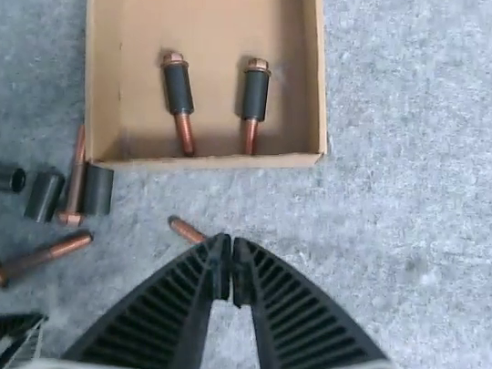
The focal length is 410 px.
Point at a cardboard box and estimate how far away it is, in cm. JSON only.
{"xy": [224, 8], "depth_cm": 32.2}
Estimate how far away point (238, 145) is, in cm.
30.9
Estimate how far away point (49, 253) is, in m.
0.291
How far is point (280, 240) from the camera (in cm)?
30.2
